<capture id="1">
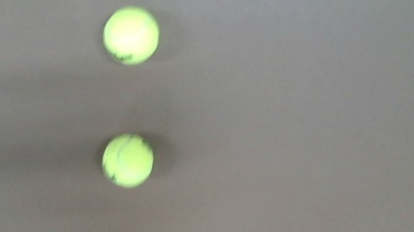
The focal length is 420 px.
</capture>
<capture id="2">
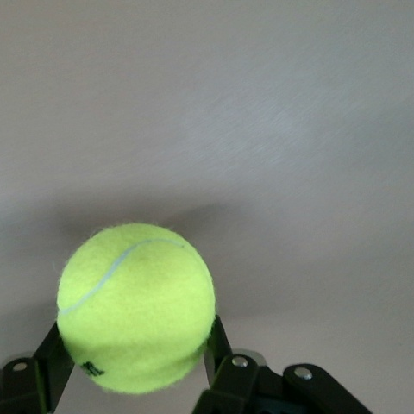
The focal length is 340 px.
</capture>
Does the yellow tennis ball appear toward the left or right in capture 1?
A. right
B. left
B. left
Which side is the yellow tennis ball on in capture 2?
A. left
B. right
A. left
